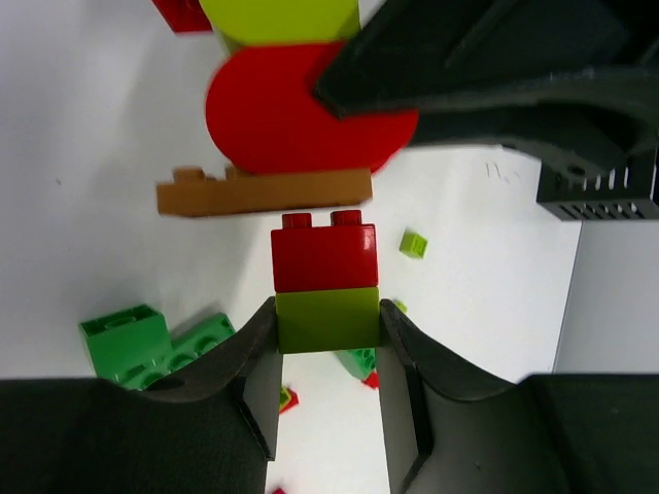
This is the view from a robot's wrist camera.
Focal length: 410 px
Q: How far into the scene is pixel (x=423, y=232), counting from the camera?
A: 33.7 cm.
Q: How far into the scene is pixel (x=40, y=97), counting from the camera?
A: 17.4 cm.
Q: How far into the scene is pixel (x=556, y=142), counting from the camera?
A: 15.6 cm.
